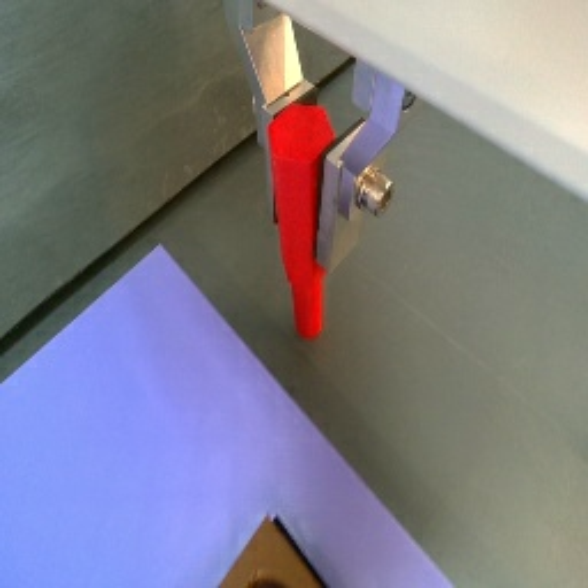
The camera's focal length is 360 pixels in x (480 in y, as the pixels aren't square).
How far off is the spot at (244, 173) from whoever took this picture in m?
0.266 meters
How far off is the spot at (258, 235) from whoever took this picture in m?
0.236 meters
How far off is the spot at (529, 306) from whoever took this picture in m?
0.197 meters
How far off is the spot at (524, 223) from whoever took this picture in m?
0.226 meters
How far off is the spot at (175, 47) from whoever took this picture in m?
0.246 meters
How far off is the spot at (584, 414) from whoever took this picture in m?
0.168 meters
Let me know the depth of the spot at (295, 545). (in m)
0.102 meters
Estimate the real-world distance between the spot at (529, 306) and the spot at (258, 235). (in m)
0.161 meters
